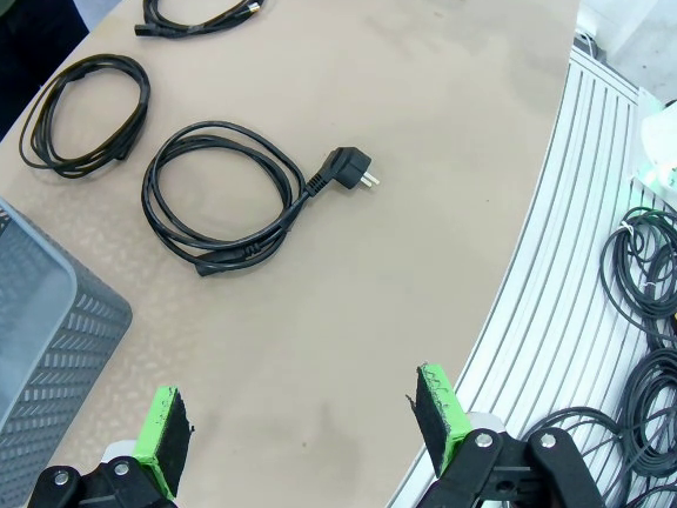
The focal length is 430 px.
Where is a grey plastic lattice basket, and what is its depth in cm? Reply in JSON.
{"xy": [25, 328], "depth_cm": 37.9}
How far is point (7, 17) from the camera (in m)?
0.539
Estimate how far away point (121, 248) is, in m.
0.403
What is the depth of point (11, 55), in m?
0.613
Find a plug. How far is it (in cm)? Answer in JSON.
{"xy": [346, 165], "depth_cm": 38.9}
